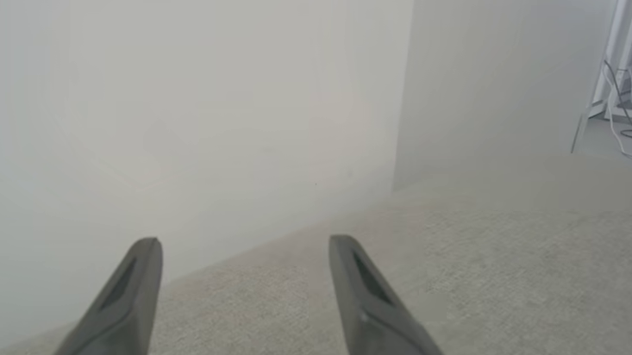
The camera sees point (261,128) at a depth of 0.47 m.
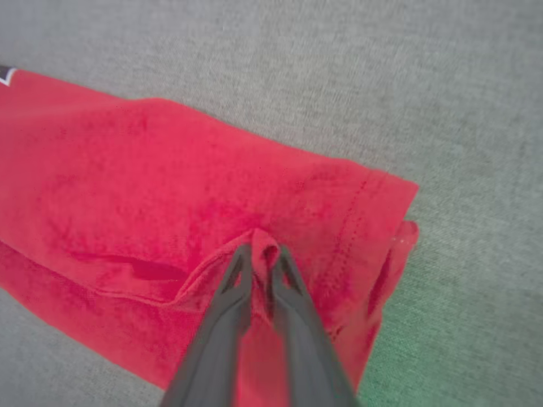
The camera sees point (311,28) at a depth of 0.14 m.
